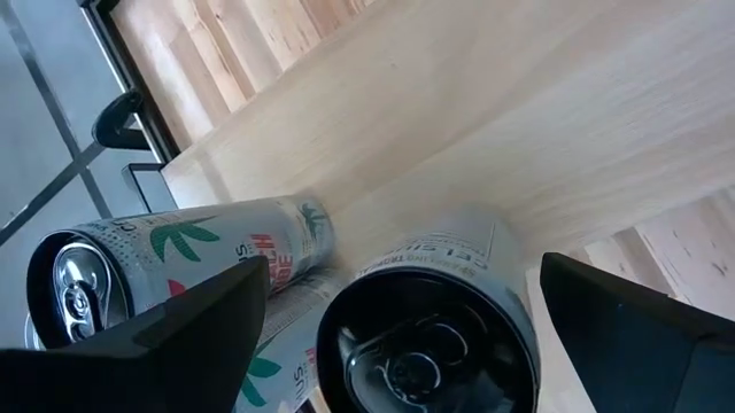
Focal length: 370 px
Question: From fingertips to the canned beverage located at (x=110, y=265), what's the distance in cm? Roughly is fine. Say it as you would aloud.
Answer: ten centimetres

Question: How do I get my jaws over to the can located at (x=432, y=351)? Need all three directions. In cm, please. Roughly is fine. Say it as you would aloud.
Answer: zero centimetres to the right; zero centimetres down; three centimetres back

